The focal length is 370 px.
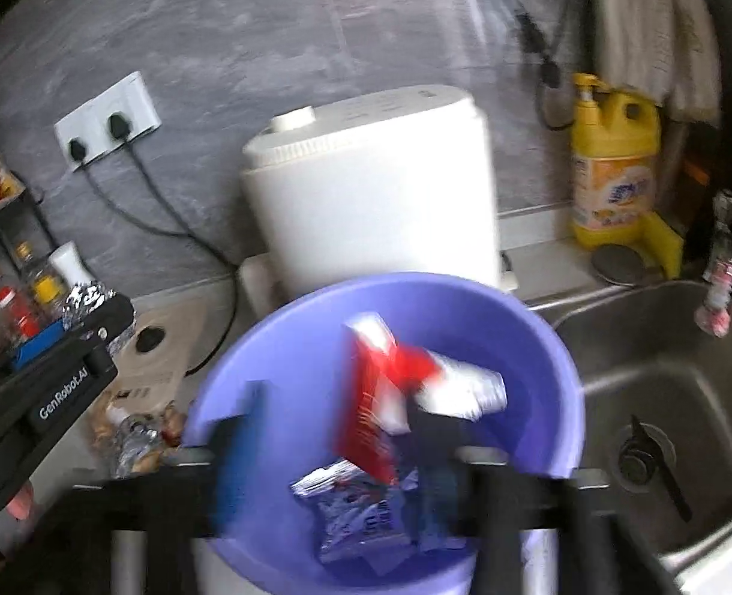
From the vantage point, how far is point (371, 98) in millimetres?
330

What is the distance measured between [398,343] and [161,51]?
44.9 cm

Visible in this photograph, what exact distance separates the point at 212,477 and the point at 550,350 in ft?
0.496

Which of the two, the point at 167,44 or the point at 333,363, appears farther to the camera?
the point at 167,44

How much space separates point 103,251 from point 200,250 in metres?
0.189

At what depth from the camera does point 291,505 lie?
0.736 ft

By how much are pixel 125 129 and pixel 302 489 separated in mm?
475

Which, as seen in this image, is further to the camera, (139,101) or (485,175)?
(139,101)

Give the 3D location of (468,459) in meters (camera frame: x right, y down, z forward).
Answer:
(0.024, 0.037, 0.076)

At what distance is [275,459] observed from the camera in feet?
0.747

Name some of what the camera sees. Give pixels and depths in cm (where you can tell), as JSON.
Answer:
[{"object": "steel sink", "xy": [680, 421]}, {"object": "purple bin", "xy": [272, 337], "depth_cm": 22.8}]

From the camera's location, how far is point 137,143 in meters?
0.407

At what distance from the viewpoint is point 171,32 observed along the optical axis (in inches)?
12.72

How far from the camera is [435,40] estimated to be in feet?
1.182

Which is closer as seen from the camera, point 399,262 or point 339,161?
point 339,161

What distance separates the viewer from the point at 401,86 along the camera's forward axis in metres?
0.396

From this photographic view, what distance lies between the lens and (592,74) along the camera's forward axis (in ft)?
1.169

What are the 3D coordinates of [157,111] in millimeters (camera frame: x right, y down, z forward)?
(-270, -247, 384)
